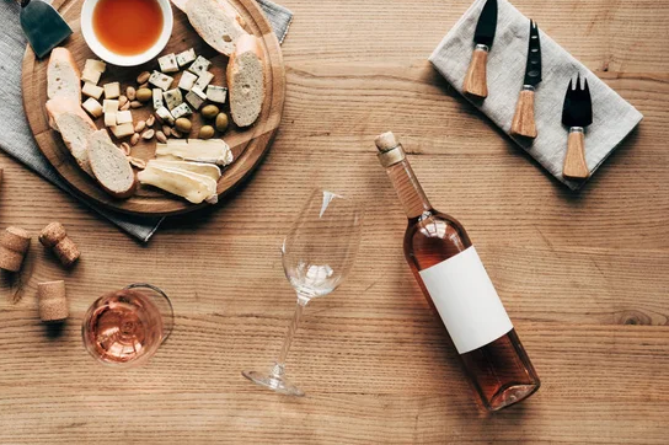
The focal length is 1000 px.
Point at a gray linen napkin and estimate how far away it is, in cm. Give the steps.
Pixel: (546, 90)
Edges: (455, 26), (613, 149)
Apparent size = √((613 - 455)² + (149 - 26)²) = 200 px
Actual size ≈ 21.9 cm
Distance from the camera = focal length · actual size / apparent size = 1000 · 21.9 / 200 = 109.5 cm
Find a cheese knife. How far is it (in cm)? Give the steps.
Pixel: (529, 87)
Edges: (523, 135), (536, 25)
Apparent size = √((536 - 523)² + (135 - 25)²) = 111 px
Actual size ≈ 12.1 cm
Distance from the camera = focal length · actual size / apparent size = 1000 · 12.1 / 111 = 109.0 cm
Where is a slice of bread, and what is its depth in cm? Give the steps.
Pixel: (246, 81)
Edges: (245, 126), (246, 35)
Apparent size = √((246 - 245)² + (126 - 35)²) = 91 px
Actual size ≈ 9.7 cm
Distance from the camera = focal length · actual size / apparent size = 1000 · 9.7 / 91 = 106.6 cm
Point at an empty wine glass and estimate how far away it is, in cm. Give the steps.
Pixel: (314, 266)
Edges: (272, 389), (338, 194)
Apparent size = √((338 - 272)² + (389 - 194)²) = 206 px
Actual size ≈ 21.1 cm
Distance from the camera = focal length · actual size / apparent size = 1000 · 21.1 / 206 = 102.4 cm
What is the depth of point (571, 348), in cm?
111.0
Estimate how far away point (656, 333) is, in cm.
111.3
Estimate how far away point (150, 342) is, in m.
1.066
